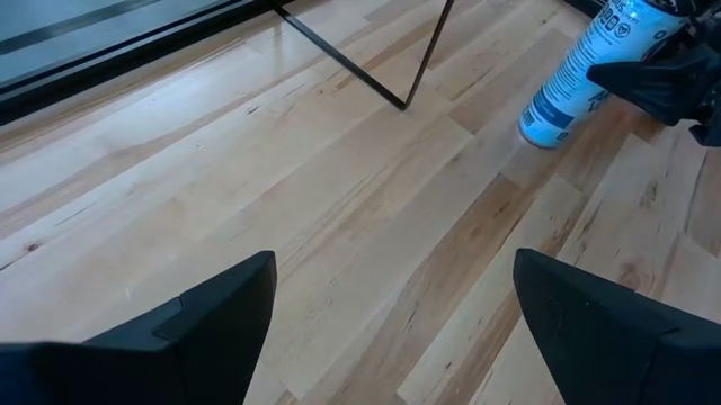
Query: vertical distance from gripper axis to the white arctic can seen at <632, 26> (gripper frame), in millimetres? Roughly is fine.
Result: up 91mm
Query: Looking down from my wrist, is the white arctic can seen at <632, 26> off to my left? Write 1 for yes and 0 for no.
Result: 0
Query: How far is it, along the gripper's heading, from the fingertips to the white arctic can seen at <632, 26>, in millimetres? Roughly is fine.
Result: 215mm
